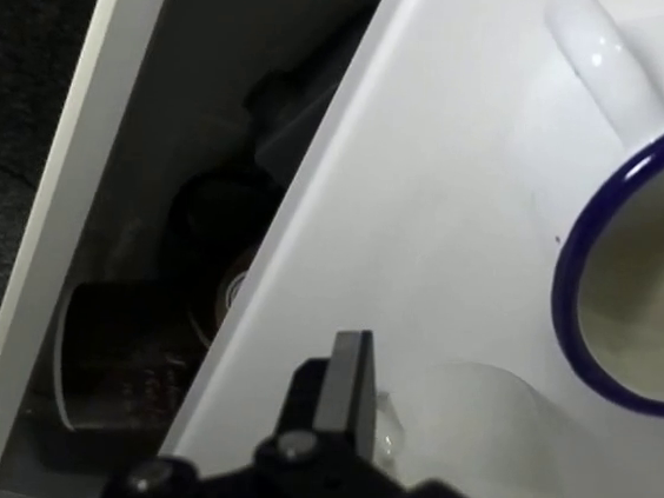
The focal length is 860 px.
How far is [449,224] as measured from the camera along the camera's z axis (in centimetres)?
27.8

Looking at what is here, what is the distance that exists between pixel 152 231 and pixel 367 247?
0.802 feet

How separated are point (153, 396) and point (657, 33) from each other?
32.7 cm

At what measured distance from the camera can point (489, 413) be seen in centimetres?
30.1

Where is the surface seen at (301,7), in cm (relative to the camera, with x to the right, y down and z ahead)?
(-1.4, -11.8, 43.1)

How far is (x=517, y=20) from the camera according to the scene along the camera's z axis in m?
0.241

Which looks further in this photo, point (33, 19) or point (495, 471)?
point (33, 19)

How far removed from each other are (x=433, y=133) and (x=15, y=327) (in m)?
0.216

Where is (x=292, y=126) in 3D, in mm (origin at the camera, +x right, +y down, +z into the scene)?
(-17, -55, 396)

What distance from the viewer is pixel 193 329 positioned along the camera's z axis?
461 millimetres

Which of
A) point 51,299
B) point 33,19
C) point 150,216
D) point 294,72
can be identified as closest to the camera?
point 51,299

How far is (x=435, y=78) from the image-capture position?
0.250 meters

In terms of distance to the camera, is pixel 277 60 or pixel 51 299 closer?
pixel 51 299

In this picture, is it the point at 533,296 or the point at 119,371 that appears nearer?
the point at 533,296

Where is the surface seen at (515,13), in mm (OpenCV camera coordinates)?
(52, -66, 240)

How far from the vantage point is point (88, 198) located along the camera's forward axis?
1.169 ft

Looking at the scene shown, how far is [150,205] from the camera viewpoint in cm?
49.0

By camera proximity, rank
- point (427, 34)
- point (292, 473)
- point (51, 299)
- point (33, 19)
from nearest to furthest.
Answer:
point (292, 473) → point (427, 34) → point (51, 299) → point (33, 19)

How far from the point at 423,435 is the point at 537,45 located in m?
0.136

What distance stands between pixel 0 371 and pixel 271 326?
0.158 meters

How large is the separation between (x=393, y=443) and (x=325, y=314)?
0.162ft

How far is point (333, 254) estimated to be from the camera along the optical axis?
0.285 meters

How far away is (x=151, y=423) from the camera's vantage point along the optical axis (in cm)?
48.1
